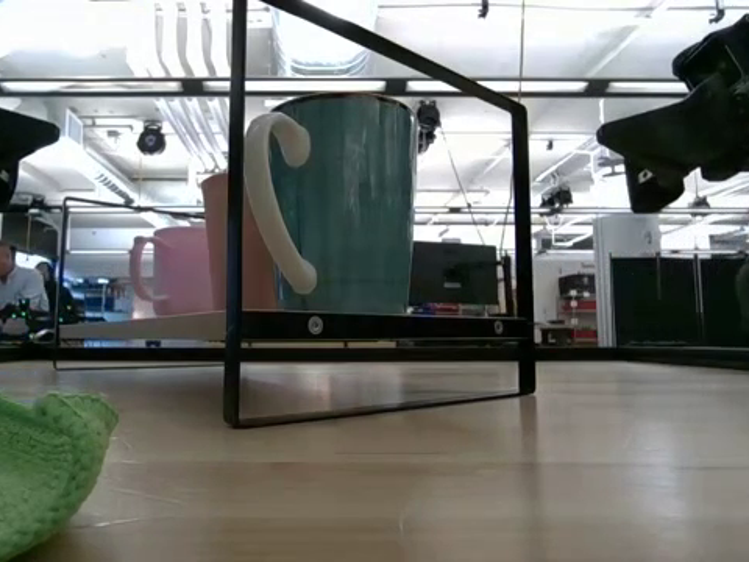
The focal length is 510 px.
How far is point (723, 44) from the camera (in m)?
0.379
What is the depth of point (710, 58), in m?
0.394
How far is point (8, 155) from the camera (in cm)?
38.4
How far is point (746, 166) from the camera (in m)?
0.377
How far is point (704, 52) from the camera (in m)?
0.397
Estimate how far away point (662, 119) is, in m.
0.374
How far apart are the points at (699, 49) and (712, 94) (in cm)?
7.0
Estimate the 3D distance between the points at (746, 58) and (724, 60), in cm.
1.3
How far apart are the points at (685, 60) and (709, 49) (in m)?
0.024
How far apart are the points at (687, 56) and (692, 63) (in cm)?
0.6
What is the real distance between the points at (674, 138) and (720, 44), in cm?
9.0
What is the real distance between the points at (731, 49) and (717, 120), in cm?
7.0
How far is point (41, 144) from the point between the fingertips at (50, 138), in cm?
0.9
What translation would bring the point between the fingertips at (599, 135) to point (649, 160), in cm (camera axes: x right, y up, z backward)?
3.7, -1.9, 0.2
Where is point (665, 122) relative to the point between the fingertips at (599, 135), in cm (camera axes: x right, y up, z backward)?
4.0, 0.5, 1.5
